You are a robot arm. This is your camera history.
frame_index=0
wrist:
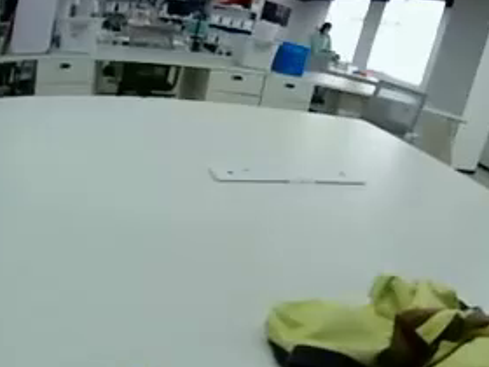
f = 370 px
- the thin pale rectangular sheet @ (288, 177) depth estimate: 63.4 cm.
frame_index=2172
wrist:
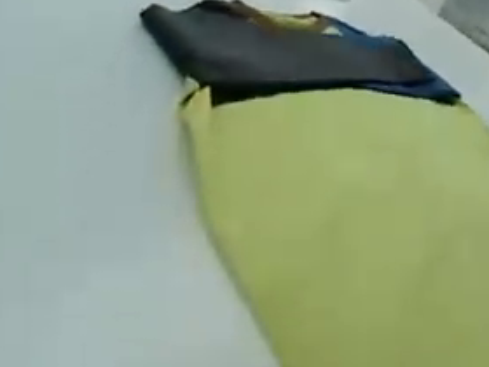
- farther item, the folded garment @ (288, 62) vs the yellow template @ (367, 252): The folded garment.
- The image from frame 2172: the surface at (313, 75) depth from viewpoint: 30.6 cm.
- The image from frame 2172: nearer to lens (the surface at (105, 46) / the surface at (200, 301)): The surface at (200, 301).
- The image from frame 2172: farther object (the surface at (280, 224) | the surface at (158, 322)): The surface at (280, 224).
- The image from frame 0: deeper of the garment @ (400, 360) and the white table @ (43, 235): The white table.
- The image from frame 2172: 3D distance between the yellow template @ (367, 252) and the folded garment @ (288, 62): 19.0 cm.
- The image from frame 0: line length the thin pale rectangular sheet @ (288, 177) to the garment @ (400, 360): 44.0 cm.
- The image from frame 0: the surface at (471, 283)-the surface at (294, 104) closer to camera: The surface at (471, 283).
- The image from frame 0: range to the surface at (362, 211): 55.3 cm.
